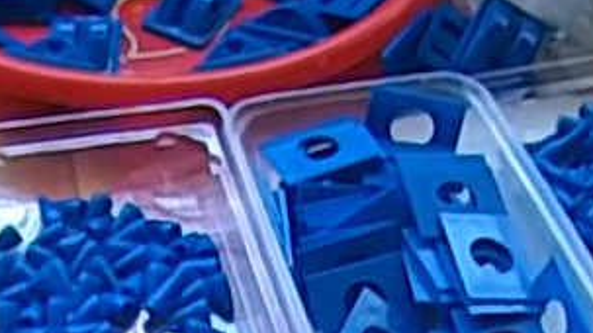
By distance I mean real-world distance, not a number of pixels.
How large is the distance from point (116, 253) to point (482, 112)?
0.534 ft

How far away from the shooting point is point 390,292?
1.562 ft

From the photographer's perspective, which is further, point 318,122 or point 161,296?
point 318,122

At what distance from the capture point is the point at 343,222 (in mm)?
487

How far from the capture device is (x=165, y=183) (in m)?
0.531

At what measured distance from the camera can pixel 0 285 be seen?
473mm

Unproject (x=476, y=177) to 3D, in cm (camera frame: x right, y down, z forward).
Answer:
(7.4, 0.4, 51.7)

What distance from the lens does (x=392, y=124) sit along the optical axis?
1.751ft

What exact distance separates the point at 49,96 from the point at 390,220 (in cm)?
16.2

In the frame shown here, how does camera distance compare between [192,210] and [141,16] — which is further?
[141,16]

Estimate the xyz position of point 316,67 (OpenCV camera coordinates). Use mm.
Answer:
(9, -44, 555)

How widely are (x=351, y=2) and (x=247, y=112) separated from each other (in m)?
0.122

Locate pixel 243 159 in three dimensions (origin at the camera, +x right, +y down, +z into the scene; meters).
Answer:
(-0.021, -0.003, 0.498)

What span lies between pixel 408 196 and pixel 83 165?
0.473 feet

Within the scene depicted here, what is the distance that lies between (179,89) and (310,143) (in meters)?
0.066

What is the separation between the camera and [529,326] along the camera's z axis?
1.532 ft

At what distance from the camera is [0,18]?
60.0 cm

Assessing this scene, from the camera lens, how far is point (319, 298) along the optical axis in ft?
1.541

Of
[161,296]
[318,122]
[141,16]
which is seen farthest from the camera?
[141,16]

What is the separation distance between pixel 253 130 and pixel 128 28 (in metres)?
0.119

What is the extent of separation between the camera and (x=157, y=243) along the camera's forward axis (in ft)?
1.623

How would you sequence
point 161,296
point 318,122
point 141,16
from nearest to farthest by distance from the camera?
1. point 161,296
2. point 318,122
3. point 141,16
